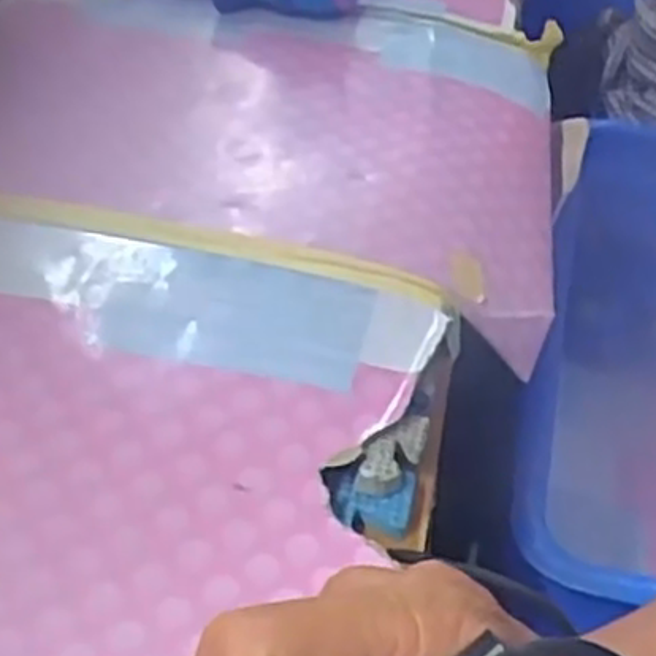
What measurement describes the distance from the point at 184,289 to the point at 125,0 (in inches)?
12.19

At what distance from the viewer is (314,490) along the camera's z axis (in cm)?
38.7

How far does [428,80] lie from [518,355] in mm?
204

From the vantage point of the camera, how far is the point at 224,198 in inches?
20.26

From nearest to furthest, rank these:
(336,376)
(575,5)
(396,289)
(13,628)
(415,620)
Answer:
(415,620) < (13,628) < (336,376) < (396,289) < (575,5)

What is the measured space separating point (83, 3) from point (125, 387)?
359mm

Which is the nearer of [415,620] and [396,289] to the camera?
[415,620]

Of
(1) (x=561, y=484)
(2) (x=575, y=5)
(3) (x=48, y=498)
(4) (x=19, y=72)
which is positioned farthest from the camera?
(2) (x=575, y=5)

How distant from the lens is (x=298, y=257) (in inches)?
18.91

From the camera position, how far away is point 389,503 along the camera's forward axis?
15.64 inches

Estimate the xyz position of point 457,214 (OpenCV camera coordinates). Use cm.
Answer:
(6.3, -5.5, 52.1)

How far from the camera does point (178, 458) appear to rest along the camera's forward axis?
0.393 meters

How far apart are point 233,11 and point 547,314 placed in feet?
0.954

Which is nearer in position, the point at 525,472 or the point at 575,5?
the point at 525,472

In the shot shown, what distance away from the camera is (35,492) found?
38.3 cm

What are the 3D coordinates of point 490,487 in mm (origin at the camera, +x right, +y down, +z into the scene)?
(77, 76, 509)

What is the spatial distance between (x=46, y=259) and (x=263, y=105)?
0.574 feet

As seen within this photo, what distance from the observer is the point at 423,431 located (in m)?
0.415

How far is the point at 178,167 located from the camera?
1.796 ft

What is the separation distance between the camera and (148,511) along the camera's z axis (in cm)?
37.9

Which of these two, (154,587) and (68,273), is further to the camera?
(68,273)

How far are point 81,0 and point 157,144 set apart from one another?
0.183 m

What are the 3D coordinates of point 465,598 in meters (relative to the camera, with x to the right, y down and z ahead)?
(0.028, 0.055, 0.216)
